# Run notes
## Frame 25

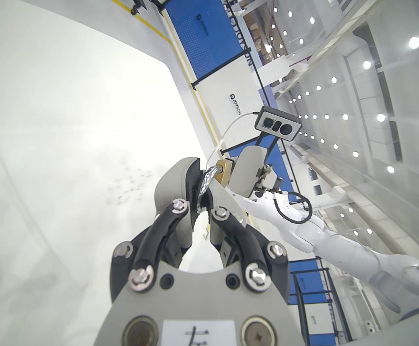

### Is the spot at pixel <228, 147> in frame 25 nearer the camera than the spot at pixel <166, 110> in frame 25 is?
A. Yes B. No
B.

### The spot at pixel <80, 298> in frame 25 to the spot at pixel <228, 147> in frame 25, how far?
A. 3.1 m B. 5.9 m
A.

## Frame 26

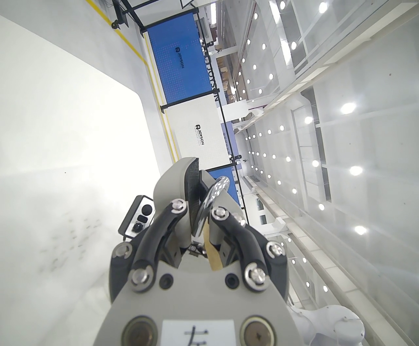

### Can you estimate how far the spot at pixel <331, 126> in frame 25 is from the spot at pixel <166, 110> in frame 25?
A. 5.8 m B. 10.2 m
B.

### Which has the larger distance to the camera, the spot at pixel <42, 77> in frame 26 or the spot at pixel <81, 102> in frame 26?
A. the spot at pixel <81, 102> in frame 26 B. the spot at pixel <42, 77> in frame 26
A.

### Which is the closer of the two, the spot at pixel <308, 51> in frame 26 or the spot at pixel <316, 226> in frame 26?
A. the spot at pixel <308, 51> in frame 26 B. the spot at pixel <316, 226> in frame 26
A.

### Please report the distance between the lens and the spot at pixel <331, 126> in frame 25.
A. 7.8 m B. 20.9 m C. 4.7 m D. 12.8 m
A.

